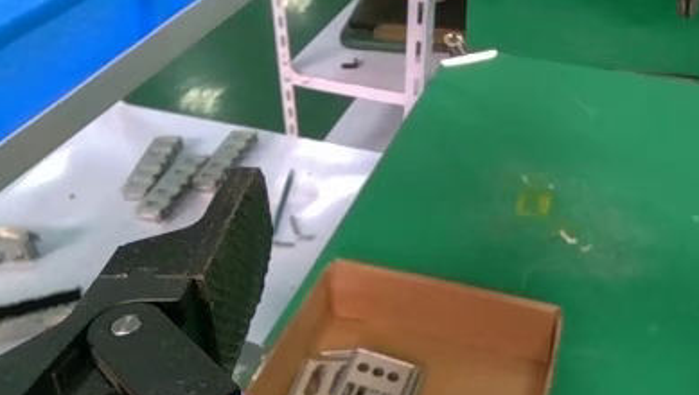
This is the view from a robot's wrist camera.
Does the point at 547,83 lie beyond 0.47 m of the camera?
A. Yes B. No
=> A
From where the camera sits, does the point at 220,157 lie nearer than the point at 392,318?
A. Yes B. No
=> B
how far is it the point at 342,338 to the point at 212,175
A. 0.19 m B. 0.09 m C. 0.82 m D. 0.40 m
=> D
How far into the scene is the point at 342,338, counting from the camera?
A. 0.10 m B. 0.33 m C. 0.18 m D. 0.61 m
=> D
